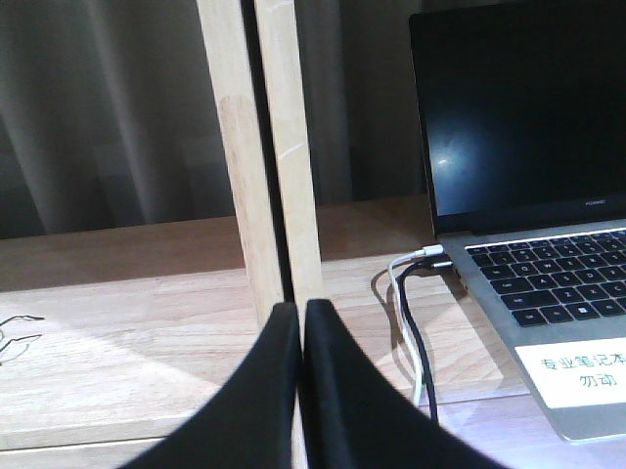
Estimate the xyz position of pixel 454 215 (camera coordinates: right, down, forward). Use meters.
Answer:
(0.144, 0.002, 0.461)

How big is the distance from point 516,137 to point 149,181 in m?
0.439

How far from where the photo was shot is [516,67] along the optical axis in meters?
0.459

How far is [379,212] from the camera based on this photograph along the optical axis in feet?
1.815

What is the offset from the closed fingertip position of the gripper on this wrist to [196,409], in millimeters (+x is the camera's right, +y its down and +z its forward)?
(-70, 98, 196)

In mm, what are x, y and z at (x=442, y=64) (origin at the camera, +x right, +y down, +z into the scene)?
(132, -141, 462)

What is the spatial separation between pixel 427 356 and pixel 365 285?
96 mm

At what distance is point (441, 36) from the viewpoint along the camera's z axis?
461 mm

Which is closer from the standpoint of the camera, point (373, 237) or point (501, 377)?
point (501, 377)

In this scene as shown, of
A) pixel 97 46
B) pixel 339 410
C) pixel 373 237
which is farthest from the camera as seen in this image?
pixel 97 46

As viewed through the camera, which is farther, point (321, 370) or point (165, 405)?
point (165, 405)

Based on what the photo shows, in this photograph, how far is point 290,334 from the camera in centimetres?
9.7

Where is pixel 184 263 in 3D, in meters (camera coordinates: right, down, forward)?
(-0.120, 0.051, 0.491)

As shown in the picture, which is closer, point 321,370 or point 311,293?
point 321,370

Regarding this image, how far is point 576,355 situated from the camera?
1.027ft

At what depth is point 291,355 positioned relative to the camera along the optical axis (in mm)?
91

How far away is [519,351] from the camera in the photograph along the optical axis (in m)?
0.321

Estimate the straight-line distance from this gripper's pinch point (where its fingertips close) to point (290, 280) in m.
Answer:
0.164

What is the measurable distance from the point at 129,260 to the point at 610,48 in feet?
1.695

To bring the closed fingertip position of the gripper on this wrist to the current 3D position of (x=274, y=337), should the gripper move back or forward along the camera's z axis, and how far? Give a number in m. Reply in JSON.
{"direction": "back", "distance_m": 0.025}

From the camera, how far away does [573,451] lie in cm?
35.0

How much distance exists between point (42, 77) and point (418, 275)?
48.7 cm

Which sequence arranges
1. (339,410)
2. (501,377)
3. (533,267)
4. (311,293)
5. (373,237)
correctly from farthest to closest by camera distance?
(373,237) > (533,267) > (501,377) > (311,293) > (339,410)

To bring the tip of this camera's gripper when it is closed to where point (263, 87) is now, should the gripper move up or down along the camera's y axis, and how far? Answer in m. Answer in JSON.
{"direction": "up", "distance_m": 0.092}

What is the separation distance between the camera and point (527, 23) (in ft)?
1.502

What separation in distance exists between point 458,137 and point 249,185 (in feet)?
0.928

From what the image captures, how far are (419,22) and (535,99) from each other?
131 millimetres
